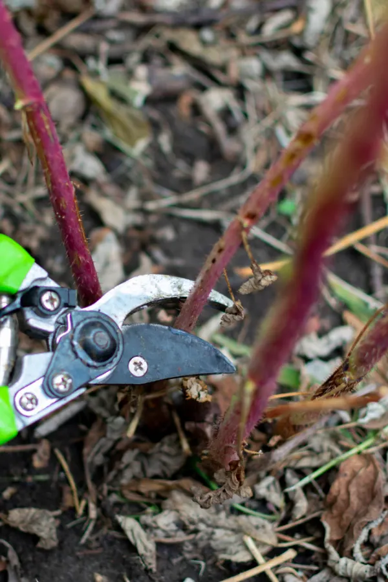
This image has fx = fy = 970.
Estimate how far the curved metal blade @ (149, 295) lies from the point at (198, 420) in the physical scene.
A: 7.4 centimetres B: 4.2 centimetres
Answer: A
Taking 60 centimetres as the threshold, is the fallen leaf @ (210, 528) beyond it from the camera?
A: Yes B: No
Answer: B
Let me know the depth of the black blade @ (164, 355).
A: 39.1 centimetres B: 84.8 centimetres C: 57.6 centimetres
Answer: A
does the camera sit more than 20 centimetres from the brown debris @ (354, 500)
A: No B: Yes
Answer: B
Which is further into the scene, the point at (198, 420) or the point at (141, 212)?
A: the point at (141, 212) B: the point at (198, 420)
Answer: A
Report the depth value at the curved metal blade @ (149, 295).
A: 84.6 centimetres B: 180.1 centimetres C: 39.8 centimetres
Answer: C
